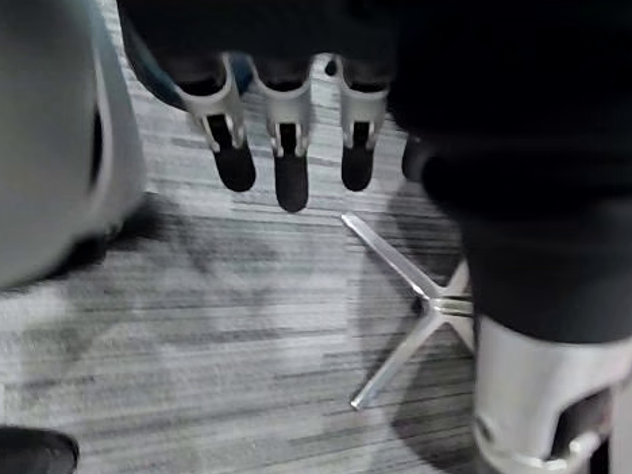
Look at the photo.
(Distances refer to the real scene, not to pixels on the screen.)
Question: I'd like to know the distance between the spot at (416, 265) and the spot at (286, 106). Tell me briefly.
Answer: Best guess: 650 millimetres.

Question: i need the depth for the spot at (416, 265)
Tell me briefly.
Answer: About 749 millimetres.

Question: What's the depth to the spot at (382, 462)? Tell me briefly.
Answer: Roughly 681 millimetres from the viewpoint.

Question: What distance separates the spot at (286, 106) from the camera? Tell me briefly.
Answer: 138 millimetres from the camera.

Question: how much further back is the spot at (211, 277) compared to the spot at (61, 51)
Tell me briefly.
Answer: Something like 443 millimetres.

Question: Please compute the straight-line distance between the spot at (61, 51) and the spot at (254, 381). Tell me briefly.
Answer: I'd say 534 millimetres.

